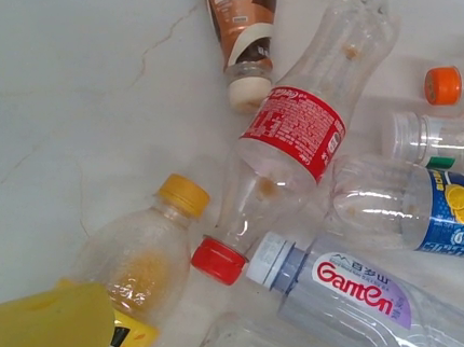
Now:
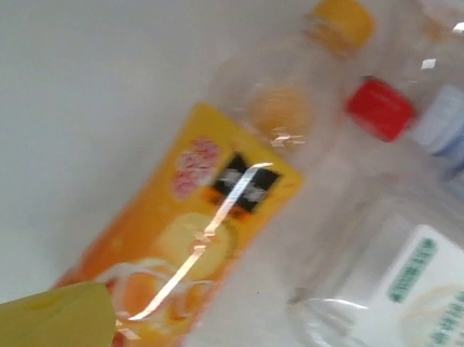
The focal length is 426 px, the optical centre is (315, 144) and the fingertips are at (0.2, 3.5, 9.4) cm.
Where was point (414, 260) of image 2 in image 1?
out of view
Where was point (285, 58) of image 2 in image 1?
[135, 232]
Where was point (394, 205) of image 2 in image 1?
[231, 338]
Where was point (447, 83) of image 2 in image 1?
[269, 231]
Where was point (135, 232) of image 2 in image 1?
out of view
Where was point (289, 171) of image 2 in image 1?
[138, 324]
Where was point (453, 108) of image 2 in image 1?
[274, 250]
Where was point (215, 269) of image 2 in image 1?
out of view
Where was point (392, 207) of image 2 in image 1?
[229, 340]
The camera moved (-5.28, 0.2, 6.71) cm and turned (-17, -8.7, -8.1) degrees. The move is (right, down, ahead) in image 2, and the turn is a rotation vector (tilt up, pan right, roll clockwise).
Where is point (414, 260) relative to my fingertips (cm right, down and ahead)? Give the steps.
In image 1: out of view, so can't triangulate
Depth ≈ 17.9 cm
Right of the camera = (x - centre x) * depth / focal length = (414 - 315) * 17.9 / 426 = 4.2 cm
Down from the camera = (y - centre y) * depth / focal length = (260 - 144) * 17.9 / 426 = 4.9 cm
From the fingertips = (right, down, depth) - fingertips = (4.2, 4.9, 17.9) - (0.2, 3.5, 9.4) = (4.0, 1.4, 8.5) cm
Between the fingers? no
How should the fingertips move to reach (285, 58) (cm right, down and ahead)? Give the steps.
In image 1: (135, 232)
Lens distortion: small
With the camera's turn undone = (135, 232) rotated by (17, 8.7, 8.1) degrees = (207, 83)
Parallax in x = 207 - 285 = -78 px
Pixels from centre = 207 - 315 = -108 px
Depth = (focal length * move right - pixels from centre * move ahead) / parallax = (426 * (-5.28) - (-108) * 6.71) / (-78) = (-2249.28 - (-724.68)) / (-78) = -1524.6 / (-78) = 19.5 cm
Right of the camera = (x - centre x) * depth / focal length = (285 - 315) * 19.5 / 426 = -1.4 cm
Down from the camera = (y - centre y) * depth / focal length = (58 - 144) * 19.5 / 426 = -3.9 cm
From the fingertips = (right, down, depth) - fingertips = (-1.4, -3.9, 19.5) - (0.2, 3.5, 9.4) = (-1.6, -7.4, 10.1) cm
Between the fingers? no
